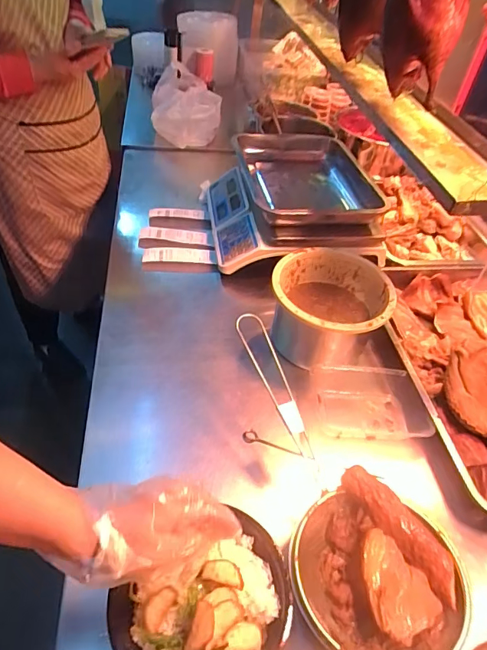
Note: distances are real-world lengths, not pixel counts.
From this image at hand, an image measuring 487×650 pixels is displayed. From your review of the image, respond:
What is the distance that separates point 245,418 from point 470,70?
97.4 centimetres

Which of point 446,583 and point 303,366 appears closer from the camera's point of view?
point 446,583

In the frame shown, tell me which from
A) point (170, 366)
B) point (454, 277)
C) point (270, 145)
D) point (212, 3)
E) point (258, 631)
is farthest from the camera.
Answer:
point (212, 3)

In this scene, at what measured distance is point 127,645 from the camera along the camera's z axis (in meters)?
0.412

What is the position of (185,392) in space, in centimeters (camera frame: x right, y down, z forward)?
(-8.9, 10.4, 67.8)

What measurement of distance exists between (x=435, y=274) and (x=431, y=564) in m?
0.589

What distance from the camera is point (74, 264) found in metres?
1.363

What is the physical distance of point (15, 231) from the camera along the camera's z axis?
1.207 meters

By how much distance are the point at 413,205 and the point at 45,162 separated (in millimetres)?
913

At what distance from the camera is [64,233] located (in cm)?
123.0

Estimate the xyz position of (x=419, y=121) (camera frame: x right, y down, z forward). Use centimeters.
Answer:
(27.6, -31.8, 69.0)

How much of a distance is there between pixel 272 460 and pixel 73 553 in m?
0.314

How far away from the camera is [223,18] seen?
1.644m

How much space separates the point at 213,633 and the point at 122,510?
150mm

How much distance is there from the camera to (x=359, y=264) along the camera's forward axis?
763 mm

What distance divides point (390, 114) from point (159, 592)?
748 millimetres

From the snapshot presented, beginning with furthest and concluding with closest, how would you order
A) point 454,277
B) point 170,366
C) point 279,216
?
point 454,277 > point 279,216 > point 170,366

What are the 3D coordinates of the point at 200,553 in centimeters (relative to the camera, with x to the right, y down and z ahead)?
(-3.7, 19.5, 37.7)

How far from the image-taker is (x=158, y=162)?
1.288 meters

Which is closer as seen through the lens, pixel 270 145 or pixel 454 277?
pixel 454 277

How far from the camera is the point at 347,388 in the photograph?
0.708m

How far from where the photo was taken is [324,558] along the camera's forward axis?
0.492m

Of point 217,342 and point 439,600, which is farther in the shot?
point 217,342
